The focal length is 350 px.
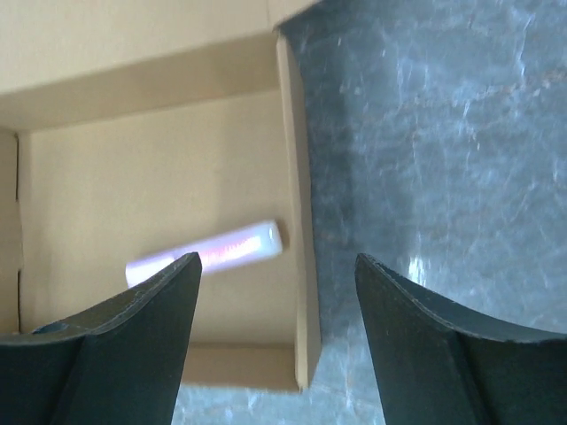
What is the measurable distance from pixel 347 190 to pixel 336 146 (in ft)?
0.101

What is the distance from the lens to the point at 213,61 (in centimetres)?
20.5

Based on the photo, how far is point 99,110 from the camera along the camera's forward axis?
26.1cm

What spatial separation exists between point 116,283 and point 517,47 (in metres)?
0.319

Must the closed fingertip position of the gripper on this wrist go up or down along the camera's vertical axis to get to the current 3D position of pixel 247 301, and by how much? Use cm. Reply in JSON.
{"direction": "down", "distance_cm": 4.1}

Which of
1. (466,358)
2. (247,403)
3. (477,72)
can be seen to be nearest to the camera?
(466,358)

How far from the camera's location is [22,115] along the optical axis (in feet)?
0.864

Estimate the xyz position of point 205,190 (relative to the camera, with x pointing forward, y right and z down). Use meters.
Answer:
(0.253, -0.055, -0.017)

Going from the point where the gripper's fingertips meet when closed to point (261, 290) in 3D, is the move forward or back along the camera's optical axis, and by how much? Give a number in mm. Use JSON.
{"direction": "forward", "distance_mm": 91}

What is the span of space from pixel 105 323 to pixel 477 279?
20.5 centimetres

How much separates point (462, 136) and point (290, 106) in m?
0.112

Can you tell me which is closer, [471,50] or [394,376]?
[394,376]

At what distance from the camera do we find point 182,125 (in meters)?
0.260

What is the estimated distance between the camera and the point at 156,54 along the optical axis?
0.645 feet

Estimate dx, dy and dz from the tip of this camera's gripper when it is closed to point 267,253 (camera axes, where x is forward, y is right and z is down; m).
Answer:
(0.079, -0.007, 0.006)

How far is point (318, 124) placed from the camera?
23.5 cm

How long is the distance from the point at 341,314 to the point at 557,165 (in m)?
0.156

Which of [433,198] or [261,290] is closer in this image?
[433,198]

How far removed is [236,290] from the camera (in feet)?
0.802

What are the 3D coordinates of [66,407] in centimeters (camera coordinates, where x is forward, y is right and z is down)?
(6.0, -3.8, 3.4)

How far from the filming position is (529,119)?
0.668 feet

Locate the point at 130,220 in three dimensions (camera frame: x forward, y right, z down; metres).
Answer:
(0.268, -0.117, 0.006)

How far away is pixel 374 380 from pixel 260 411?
0.081 metres

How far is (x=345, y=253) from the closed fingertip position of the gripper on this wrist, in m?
0.090

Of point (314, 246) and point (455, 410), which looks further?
point (314, 246)

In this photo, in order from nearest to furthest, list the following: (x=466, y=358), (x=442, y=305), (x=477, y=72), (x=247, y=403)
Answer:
(x=466, y=358) < (x=442, y=305) < (x=477, y=72) < (x=247, y=403)

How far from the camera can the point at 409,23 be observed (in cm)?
22.2
